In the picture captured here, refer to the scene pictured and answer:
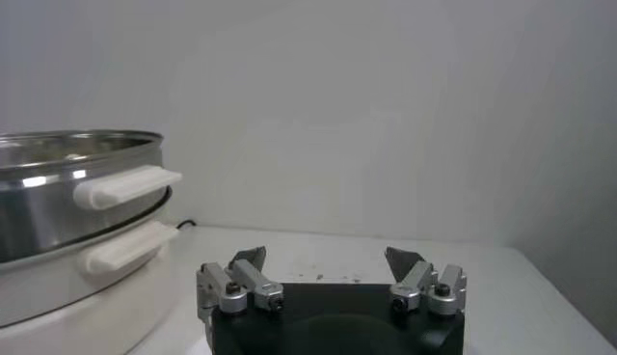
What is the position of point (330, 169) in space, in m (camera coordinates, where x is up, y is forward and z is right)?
(0.018, 0.591, 0.034)

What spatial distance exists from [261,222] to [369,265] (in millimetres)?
242

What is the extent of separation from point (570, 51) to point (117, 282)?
680 millimetres

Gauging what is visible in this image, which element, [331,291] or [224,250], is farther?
[224,250]

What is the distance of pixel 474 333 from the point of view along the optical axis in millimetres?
367

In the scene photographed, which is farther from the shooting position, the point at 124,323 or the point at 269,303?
the point at 124,323

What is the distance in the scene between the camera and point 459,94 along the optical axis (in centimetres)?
51.7

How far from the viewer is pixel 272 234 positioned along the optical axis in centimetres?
63.0

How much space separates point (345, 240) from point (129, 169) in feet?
1.304

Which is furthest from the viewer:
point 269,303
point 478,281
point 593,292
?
point 593,292

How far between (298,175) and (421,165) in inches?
8.90

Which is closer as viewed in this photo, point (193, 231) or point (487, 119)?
point (487, 119)

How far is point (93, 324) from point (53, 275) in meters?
0.066

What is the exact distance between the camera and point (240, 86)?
586 mm

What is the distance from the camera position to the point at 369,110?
55.0cm

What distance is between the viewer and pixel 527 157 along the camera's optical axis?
1.721ft

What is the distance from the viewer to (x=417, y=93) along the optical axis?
1.735ft

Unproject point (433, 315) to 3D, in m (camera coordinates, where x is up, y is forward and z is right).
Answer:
(-0.062, 0.143, 0.055)

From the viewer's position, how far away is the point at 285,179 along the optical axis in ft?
2.009

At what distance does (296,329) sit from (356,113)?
0.469 meters

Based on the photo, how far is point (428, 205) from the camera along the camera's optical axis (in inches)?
22.69

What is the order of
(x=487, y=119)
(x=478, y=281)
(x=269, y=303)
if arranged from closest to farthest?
(x=269, y=303)
(x=478, y=281)
(x=487, y=119)

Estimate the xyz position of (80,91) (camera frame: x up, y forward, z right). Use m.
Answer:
(0.185, 0.659, -0.488)
